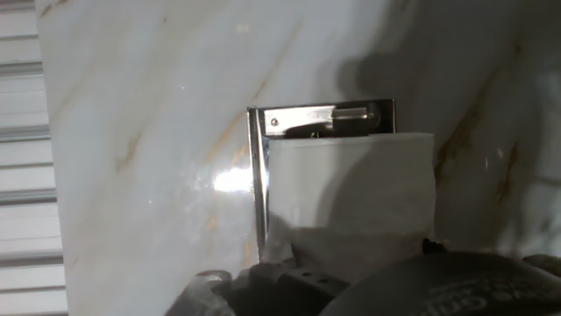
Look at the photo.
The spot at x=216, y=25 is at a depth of 27.7 cm.
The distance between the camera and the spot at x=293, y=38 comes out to 27.7 cm.
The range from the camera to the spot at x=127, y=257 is 28.6 cm.
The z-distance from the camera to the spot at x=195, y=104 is 28.0 cm.
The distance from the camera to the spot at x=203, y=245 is 28.5 cm.
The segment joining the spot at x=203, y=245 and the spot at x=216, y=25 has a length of 15.5 cm.
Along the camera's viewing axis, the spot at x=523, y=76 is 27.9 cm out.
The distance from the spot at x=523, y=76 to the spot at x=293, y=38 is 16.3 cm.
